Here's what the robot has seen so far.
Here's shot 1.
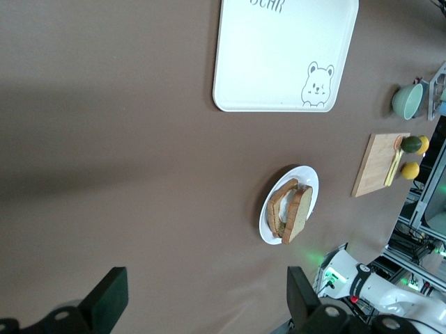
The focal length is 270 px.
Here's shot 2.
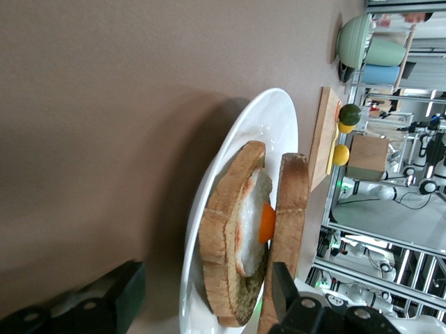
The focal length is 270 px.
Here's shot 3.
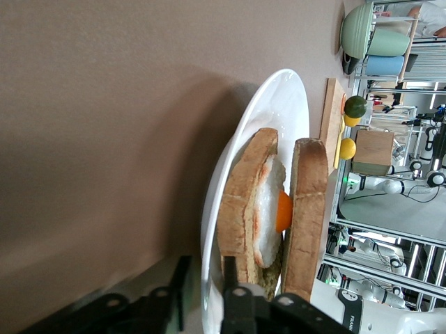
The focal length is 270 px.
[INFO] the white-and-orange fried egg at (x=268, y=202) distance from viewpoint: 19.3 centimeters.
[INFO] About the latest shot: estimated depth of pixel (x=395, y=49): 85.0 centimeters.
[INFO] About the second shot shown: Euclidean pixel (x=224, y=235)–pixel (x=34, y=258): 9.3 centimeters.
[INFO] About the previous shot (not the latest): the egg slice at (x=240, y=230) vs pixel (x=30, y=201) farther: The egg slice at (x=240, y=230).
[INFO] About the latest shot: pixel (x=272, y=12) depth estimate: 23.9 centimeters.
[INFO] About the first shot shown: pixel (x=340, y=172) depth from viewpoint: 87.6 centimeters.
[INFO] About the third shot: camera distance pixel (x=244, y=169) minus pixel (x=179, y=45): 4.4 centimeters.
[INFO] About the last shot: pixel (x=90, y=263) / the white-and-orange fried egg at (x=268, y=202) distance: 12.1 centimeters.
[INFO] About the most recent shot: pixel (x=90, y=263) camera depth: 11.0 centimeters.
